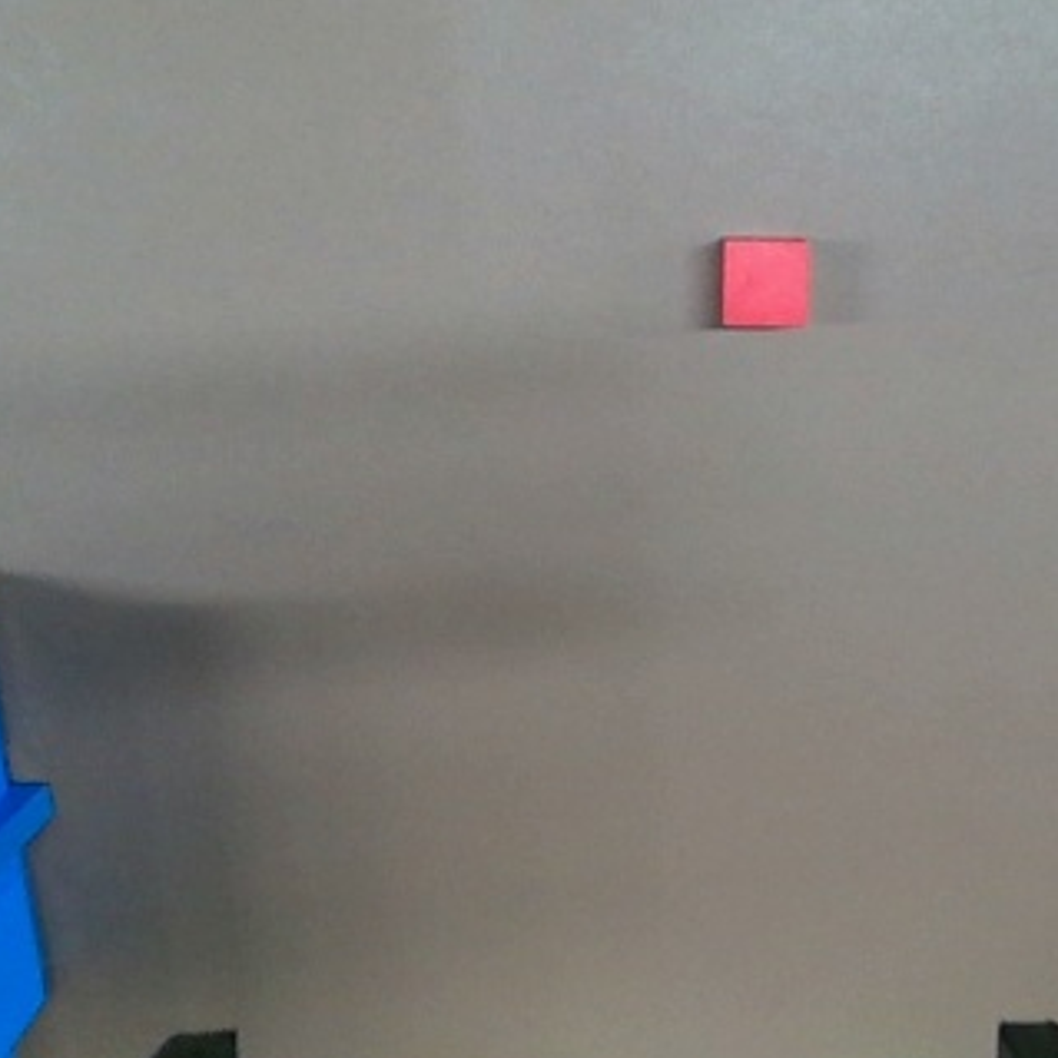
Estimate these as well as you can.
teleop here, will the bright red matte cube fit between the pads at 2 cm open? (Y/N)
N

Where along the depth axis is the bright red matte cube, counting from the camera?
~53.1 cm

